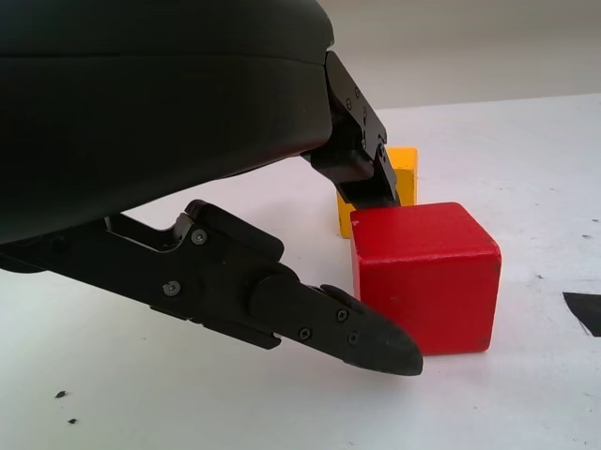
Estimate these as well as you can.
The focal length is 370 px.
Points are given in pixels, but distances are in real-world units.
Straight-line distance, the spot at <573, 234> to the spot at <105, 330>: 10 inches.
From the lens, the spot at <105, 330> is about 7 inches away.
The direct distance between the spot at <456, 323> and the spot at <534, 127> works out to 12 inches.
